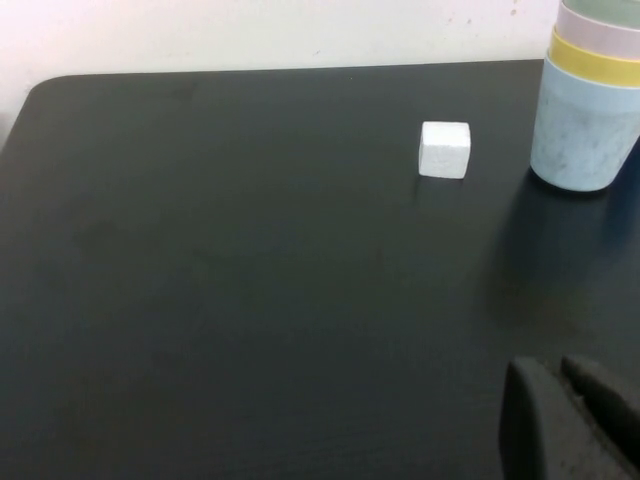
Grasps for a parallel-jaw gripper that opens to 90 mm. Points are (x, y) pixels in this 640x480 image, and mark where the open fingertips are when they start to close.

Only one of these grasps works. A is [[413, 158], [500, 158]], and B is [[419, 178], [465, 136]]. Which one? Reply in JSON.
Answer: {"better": "B", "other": "blocked"}

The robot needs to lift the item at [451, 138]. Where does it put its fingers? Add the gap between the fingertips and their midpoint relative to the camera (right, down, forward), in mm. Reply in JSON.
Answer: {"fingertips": [[404, 151], [480, 159]], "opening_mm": 58, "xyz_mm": [93, -70, 471]}

